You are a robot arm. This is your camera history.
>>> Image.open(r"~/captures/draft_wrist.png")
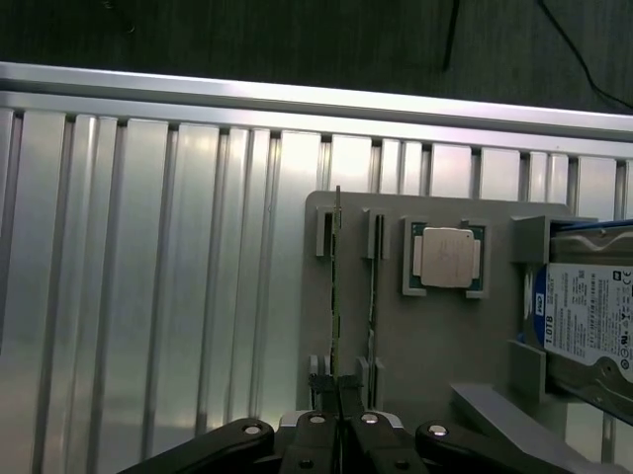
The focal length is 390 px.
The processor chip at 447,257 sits 28.3 centimetres from the camera.
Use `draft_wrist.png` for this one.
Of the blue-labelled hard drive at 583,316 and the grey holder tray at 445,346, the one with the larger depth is the grey holder tray.
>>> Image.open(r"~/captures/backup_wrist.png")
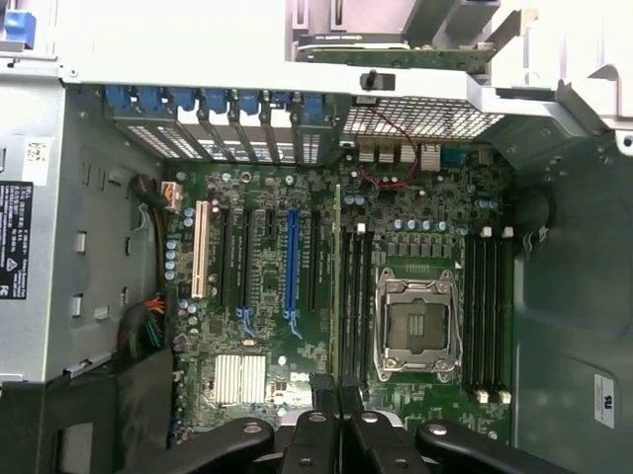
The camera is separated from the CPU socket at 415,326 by 35.4 centimetres.
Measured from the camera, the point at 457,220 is 36.3 centimetres away.
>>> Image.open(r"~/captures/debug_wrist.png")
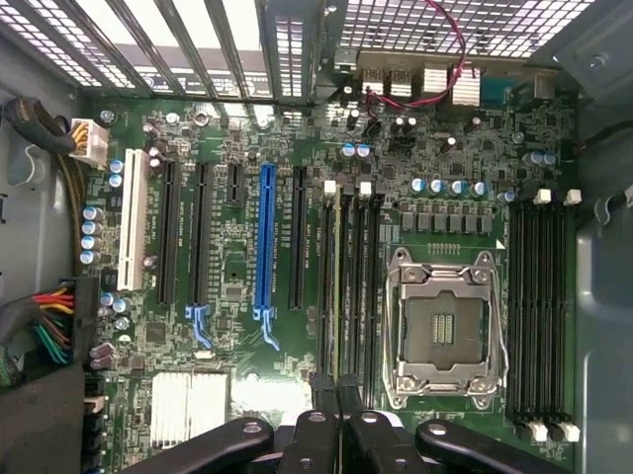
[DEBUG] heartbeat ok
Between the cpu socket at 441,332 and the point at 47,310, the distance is 23.3 centimetres.
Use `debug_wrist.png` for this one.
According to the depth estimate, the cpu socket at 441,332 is 25.2 centimetres from the camera.
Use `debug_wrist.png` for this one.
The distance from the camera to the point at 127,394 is 24.4 centimetres.
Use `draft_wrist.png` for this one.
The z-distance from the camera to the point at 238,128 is 30.3 centimetres.
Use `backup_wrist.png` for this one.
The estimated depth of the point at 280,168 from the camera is 36.2 centimetres.
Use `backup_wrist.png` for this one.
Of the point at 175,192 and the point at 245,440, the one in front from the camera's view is the point at 245,440.
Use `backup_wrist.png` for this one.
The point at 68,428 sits 21.8 centimetres from the camera.
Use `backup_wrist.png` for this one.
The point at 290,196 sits 36.1 centimetres from the camera.
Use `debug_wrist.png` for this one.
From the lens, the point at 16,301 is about 19.0 centimetres away.
